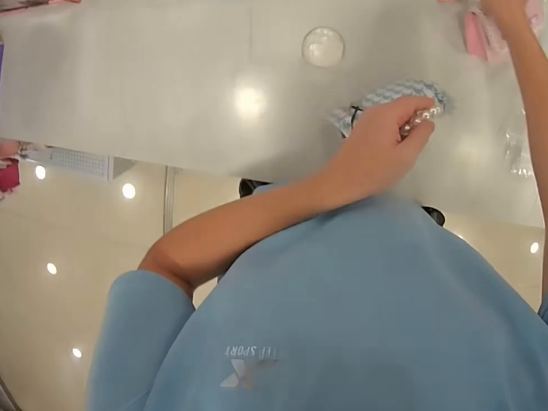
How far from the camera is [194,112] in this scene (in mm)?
503

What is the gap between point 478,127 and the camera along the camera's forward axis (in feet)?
1.653

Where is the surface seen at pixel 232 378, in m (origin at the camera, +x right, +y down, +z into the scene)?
(-0.031, 0.109, 0.198)

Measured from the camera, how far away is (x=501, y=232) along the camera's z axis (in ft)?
3.753

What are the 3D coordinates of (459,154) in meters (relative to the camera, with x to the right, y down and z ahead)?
(0.326, -0.091, 0.540)

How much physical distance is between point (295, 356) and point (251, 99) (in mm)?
389

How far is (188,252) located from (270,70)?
29.1 cm

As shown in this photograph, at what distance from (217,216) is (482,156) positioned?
47.0cm

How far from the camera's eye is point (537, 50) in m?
0.282

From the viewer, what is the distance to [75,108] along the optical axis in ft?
1.632

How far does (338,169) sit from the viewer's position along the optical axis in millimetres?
333

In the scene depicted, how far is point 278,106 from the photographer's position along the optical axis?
0.503 metres

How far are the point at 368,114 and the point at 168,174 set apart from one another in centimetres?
128.5

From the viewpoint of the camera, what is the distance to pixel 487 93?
0.466 meters

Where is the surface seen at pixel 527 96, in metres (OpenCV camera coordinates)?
(0.290, -0.131, 0.305)

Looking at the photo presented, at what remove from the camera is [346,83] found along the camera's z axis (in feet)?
1.598
